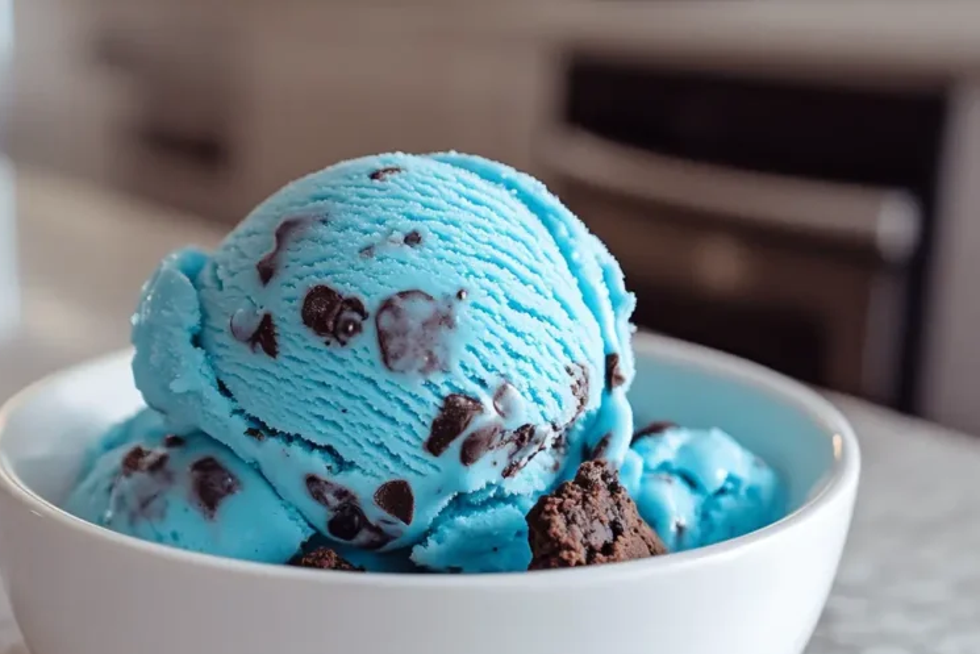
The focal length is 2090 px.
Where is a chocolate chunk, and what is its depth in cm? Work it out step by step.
Position in the image: (588, 523)
Edge pixels: (528, 527), (643, 520)
Span in the image = sqrt((643 - 528)^2 + (527 - 520)^2) = 115 px
Real span: about 1.6 cm
Depth = focal length * real span / span in the image = 2090 * 1.6 / 115 = 29.1 cm
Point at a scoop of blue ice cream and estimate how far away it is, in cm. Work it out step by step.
Position in the image: (396, 344)
Edge pixels: (137, 348), (626, 340)
Span in the image = sqrt((626 - 137)^2 + (348 - 340)^2) = 489 px
Real span: about 7.0 cm
Depth = focal length * real span / span in the image = 2090 * 7.0 / 489 = 29.9 cm
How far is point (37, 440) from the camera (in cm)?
31.9
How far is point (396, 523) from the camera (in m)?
0.295
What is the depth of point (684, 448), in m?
0.314
